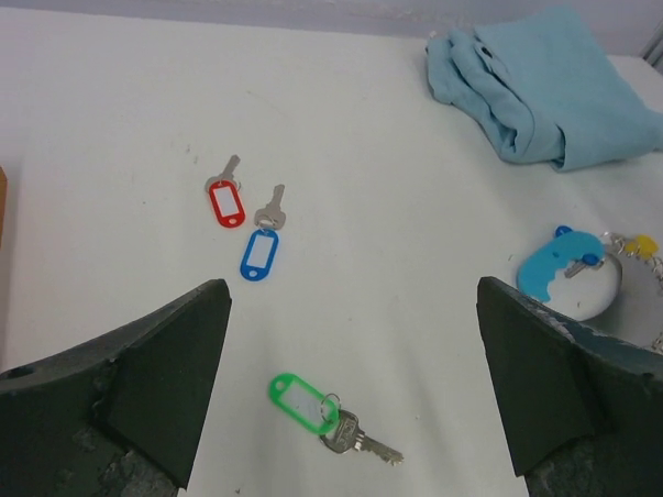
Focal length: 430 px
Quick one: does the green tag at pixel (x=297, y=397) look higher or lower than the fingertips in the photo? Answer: lower
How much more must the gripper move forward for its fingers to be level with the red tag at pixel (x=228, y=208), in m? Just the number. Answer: 0.160
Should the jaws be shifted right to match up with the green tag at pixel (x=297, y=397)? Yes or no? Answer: no
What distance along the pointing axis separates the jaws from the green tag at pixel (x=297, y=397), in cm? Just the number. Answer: 1.1
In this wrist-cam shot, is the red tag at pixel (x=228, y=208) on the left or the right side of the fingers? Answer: left
